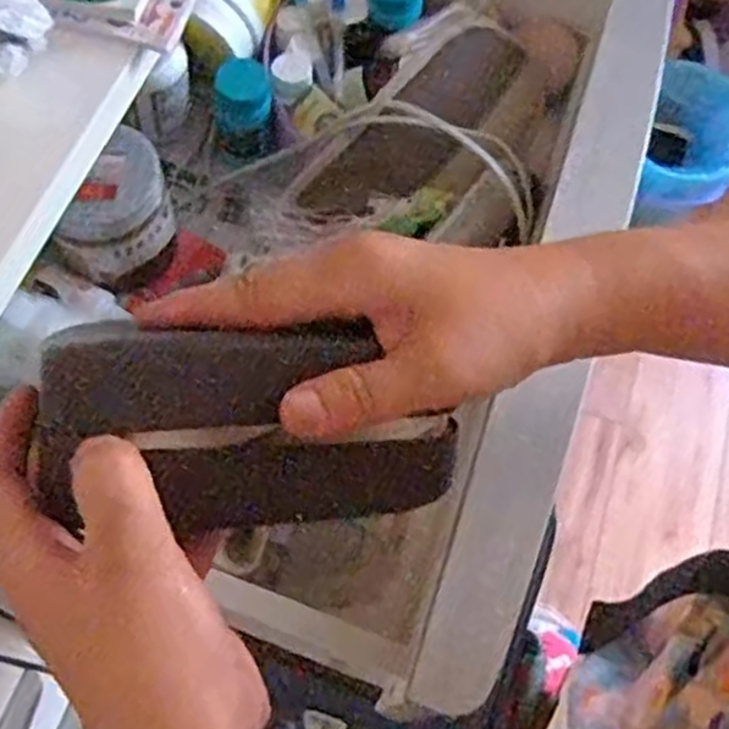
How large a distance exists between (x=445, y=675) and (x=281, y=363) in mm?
175

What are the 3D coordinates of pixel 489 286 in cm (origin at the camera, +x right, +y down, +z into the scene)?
(4.4, -2.8, 30.7)

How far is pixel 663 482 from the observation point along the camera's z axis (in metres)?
1.39

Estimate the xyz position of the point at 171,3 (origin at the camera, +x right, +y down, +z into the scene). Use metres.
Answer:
(-0.115, -0.215, 0.492)

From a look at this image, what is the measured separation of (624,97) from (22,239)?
1122mm

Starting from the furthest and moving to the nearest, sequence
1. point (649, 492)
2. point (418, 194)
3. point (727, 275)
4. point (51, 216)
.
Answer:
point (649, 492) > point (418, 194) > point (51, 216) > point (727, 275)

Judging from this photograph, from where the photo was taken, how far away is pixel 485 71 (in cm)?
59.6

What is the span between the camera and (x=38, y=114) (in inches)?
18.77

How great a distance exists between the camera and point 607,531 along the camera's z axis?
139.9 cm

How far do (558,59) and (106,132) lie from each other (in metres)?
0.37

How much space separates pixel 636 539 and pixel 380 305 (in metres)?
1.21

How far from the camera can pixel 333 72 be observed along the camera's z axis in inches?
24.51

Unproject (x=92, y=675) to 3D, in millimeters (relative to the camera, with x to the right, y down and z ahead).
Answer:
(-82, 93, 262)

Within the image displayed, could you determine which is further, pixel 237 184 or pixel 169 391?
pixel 237 184

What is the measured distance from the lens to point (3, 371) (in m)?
0.53

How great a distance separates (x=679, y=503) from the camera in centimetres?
138.9

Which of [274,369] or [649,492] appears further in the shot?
[649,492]

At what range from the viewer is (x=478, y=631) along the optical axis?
0.40 meters

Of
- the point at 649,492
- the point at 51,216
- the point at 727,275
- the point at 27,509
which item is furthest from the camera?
the point at 649,492

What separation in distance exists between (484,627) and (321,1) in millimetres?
471

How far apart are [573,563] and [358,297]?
1.18m

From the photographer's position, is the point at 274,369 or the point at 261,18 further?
the point at 261,18

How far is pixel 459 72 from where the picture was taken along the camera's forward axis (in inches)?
23.31
